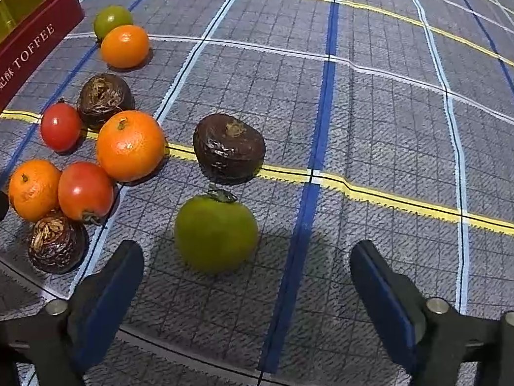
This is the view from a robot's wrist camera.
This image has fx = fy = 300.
Operator: Seen from the camera, does the blue plaid cloth at 372,75 appear farther or closer than the green tomato at 216,235?
Robot: farther
Operator: Getting the blue plaid cloth at 372,75 to the green tomato at 216,235 means moving it which way on screen, right or left?
Robot: left
Operator: For reaching the green tomato at 216,235, does the blue plaid cloth at 372,75 go up or down in the picture?
Robot: down
Operator: Does the green tomato at 216,235 have a width larger than 5 centimetres?
Robot: nope
